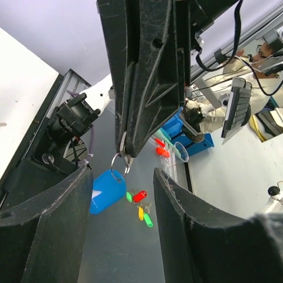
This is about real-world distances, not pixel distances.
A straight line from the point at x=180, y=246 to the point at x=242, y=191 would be 250.9 centimetres long.
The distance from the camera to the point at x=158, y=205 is 11.6 centimetres.
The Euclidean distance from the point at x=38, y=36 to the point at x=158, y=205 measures 76.4 centimetres.
